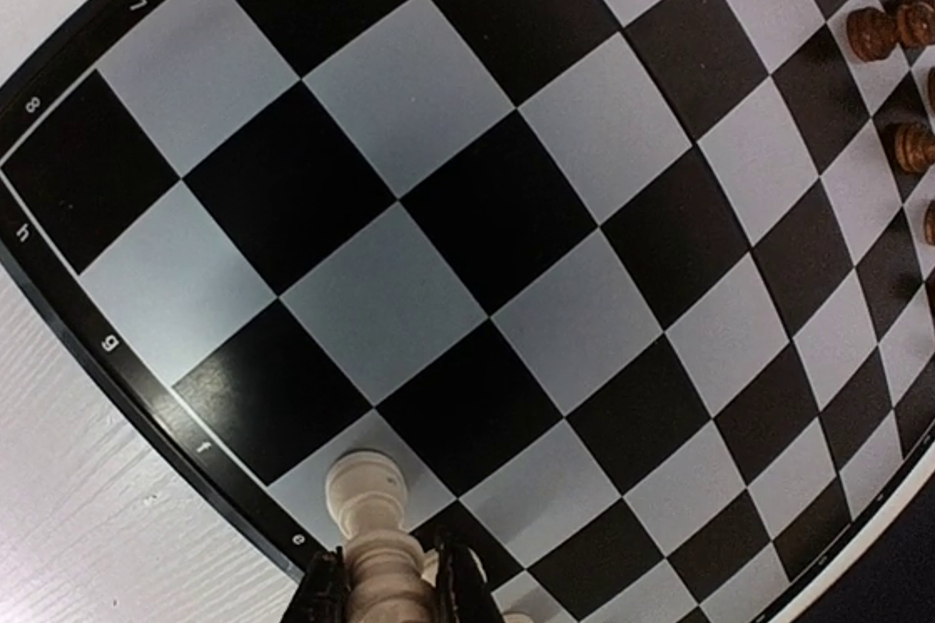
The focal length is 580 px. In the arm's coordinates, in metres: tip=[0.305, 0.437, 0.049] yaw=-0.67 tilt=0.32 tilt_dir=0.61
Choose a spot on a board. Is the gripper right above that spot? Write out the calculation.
Board: at (491, 182)
Where the gripper would land: (388, 575)
Gap right in the image ≈ 0.025 m
Gap up in the image ≈ 0.068 m
Image right, in the arm's axes = (cos(yaw), sin(yaw)) = (cos(-0.67), sin(-0.67)) = (0.784, -0.621)
Image up, in the arm's axes = (-sin(yaw), cos(yaw)) = (0.621, 0.784)
Move = gap right × image right + gap up × image up = 0.025 × (0.784, -0.621) + 0.068 × (0.621, 0.784) = (0.062, 0.038) m
Goal = tip + move = (0.305, 0.437) + (0.062, 0.038) = (0.367, 0.475) m
Distance to move = √(0.062² + 0.038²) = 0.073 m
Lined up (within 0.02 m)? 0.073 ≥ 0.02, so no
